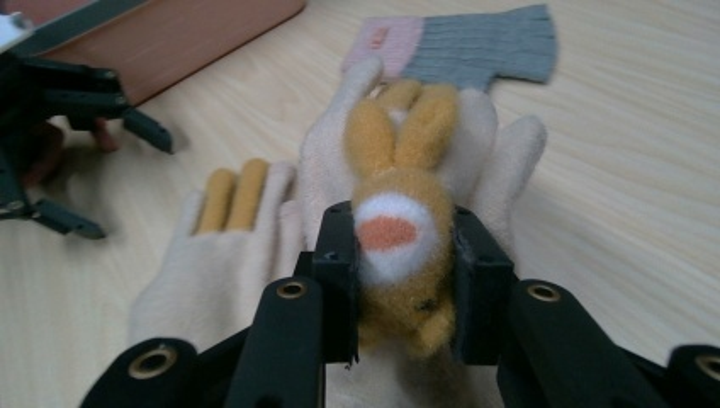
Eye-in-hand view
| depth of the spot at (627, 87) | 24 centimetres. |
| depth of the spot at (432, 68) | 27 centimetres. |
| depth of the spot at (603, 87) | 24 centimetres. |
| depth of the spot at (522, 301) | 6 centimetres. |
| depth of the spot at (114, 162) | 31 centimetres. |
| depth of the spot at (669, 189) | 20 centimetres. |
